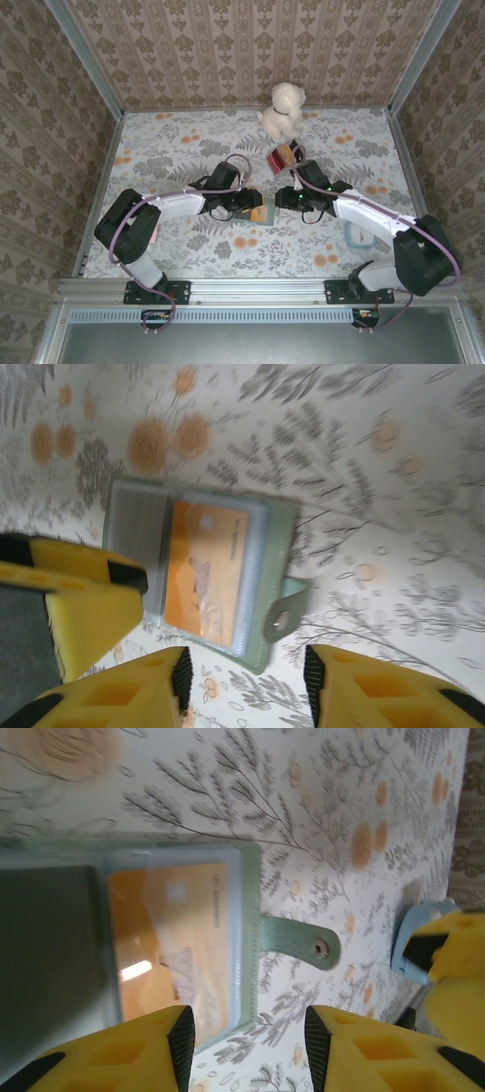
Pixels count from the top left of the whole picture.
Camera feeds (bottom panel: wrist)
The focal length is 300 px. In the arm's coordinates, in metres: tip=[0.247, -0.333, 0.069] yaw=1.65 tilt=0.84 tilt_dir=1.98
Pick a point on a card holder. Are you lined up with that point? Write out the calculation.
Card holder: pixel (53, 941)
Going straight down, the gripper lands at: (173, 977)
Error right in the picture ≈ -0.041 m
Error up in the picture ≈ 0.026 m
Picture right, in the arm's axes = (cos(yaw), sin(yaw)) = (cos(1.65), sin(1.65)) = (-0.079, 0.997)
Picture up, in the arm's axes = (-sin(yaw), cos(yaw)) = (-0.997, -0.079)
Move = error right · picture right + error up · picture up = -0.041 · (-0.079, 0.997) + 0.026 · (-0.997, -0.079) = (-0.023, -0.043) m
Target = tip + move = (0.247, -0.333) + (-0.023, -0.043) = (0.224, -0.376) m
Distance to move = √((-0.023)² + (-0.043)²) = 0.049 m
Lined up (within 0.02 m)? 0.049 ≥ 0.02, so no
